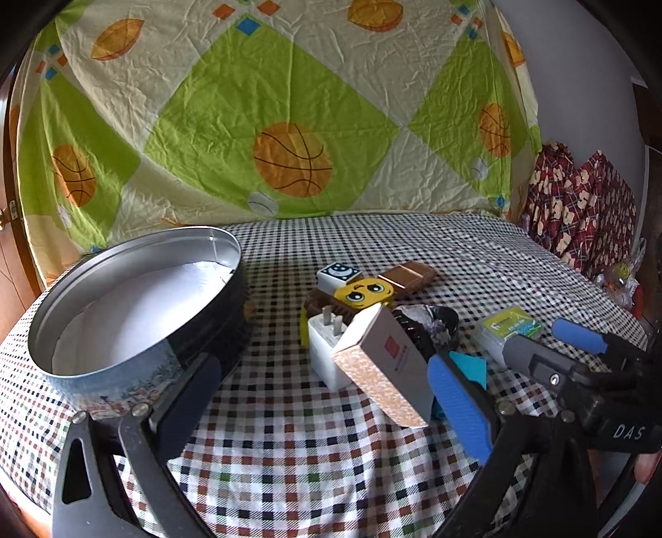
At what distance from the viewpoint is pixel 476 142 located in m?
0.49

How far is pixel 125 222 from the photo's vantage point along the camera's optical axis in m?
0.42

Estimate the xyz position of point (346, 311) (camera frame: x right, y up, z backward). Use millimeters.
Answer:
(19, -24, -209)

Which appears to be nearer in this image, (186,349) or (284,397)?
(186,349)

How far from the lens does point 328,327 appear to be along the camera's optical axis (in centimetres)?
17.4

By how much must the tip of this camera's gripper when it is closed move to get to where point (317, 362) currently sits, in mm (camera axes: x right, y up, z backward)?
(-4, -25, -52)

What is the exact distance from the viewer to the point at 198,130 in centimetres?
37.3

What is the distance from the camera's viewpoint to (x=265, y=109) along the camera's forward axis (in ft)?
1.26

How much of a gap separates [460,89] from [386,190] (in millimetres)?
352

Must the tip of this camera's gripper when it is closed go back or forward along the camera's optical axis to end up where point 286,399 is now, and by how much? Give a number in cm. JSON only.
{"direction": "forward", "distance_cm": 4.0}

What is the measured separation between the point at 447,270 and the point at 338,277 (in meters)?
0.19

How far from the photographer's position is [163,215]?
1.493ft

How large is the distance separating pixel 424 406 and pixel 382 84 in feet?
1.84

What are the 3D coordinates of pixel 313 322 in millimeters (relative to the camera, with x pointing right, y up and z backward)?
(-7, -28, -177)

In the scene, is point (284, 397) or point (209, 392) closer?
point (209, 392)

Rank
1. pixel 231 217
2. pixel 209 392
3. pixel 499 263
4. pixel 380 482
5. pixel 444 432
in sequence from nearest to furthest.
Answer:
pixel 209 392
pixel 380 482
pixel 444 432
pixel 499 263
pixel 231 217

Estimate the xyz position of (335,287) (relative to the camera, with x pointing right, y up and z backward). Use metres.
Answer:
(0.012, -0.005, -0.264)

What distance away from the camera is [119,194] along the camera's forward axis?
1.282ft

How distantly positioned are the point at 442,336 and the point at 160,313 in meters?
0.29

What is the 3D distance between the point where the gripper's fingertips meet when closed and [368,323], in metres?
0.03

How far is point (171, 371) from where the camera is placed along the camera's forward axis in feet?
0.44

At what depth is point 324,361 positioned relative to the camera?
173 millimetres

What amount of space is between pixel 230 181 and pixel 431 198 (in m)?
0.47

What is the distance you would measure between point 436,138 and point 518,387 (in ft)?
1.78

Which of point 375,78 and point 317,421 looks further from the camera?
point 375,78

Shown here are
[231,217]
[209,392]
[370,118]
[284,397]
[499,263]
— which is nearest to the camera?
[209,392]

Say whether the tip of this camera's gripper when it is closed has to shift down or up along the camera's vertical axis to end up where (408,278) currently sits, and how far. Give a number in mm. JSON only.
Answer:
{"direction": "up", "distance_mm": 40}
